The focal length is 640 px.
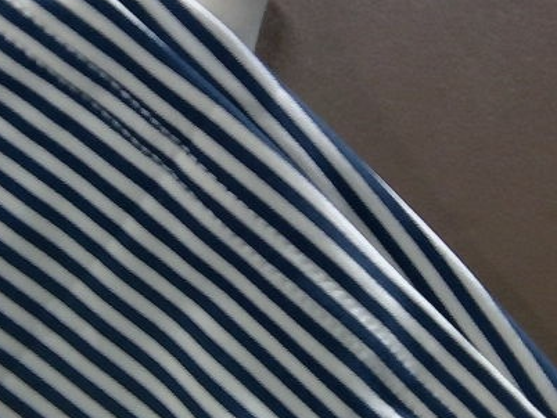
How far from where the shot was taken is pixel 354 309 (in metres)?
0.143

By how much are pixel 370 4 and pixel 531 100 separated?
0.045m

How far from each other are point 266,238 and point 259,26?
0.052 metres

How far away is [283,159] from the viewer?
14.4 cm

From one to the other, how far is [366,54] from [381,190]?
34 mm

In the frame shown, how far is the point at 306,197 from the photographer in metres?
0.143

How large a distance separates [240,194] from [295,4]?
0.049 metres

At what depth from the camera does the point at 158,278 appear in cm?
14.2

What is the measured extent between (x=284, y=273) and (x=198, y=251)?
2.0cm

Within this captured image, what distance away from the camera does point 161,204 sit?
143 millimetres

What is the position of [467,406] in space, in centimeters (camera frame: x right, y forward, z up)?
(4.1, 14.2, -4.3)

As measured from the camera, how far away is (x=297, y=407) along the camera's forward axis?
5.54 inches

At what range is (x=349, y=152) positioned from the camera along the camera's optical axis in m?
0.148

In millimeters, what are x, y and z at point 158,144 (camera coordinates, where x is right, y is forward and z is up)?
(-27, 144, 15)

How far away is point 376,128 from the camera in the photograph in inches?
6.13

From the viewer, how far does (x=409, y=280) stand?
0.487 ft

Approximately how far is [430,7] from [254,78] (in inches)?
1.90

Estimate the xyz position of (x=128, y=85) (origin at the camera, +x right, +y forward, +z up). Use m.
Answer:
(-0.034, 0.143, 0.028)
